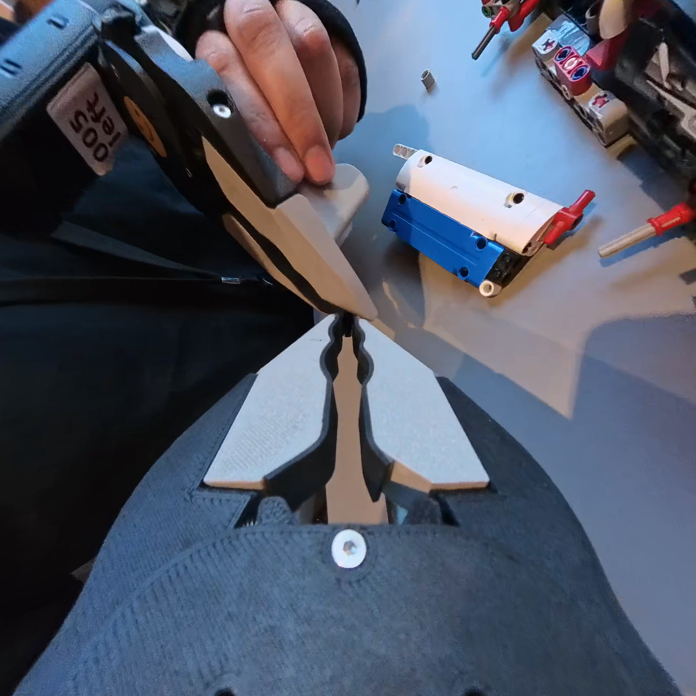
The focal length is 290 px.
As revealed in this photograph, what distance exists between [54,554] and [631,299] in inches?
13.12

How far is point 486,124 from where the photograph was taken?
178 millimetres

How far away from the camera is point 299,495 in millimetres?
70

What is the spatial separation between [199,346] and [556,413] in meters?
0.232

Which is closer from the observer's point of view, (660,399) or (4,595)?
(660,399)

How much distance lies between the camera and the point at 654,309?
0.112m

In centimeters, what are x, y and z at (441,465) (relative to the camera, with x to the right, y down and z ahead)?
(2.2, 2.7, 6.8)

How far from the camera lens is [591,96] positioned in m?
0.130

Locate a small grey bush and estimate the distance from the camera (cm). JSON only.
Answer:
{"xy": [428, 79], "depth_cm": 21.2}

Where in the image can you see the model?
[621,83]

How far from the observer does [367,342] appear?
113 mm

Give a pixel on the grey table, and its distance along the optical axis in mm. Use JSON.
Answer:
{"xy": [489, 357], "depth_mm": 150}

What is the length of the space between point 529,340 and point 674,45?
98 mm

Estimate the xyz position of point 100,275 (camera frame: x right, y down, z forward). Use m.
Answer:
(-0.175, -0.051, 0.207)

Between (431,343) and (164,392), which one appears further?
(164,392)

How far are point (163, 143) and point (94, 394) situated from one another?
154 millimetres

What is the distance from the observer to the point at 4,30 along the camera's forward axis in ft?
0.706

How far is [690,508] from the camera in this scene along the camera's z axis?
0.096m

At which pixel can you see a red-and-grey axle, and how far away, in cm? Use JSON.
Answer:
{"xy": [640, 233], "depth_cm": 10.5}

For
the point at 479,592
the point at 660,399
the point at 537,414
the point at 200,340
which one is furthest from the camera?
the point at 200,340

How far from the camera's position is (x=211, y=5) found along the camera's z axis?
0.123 m

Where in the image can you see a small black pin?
(347, 324)
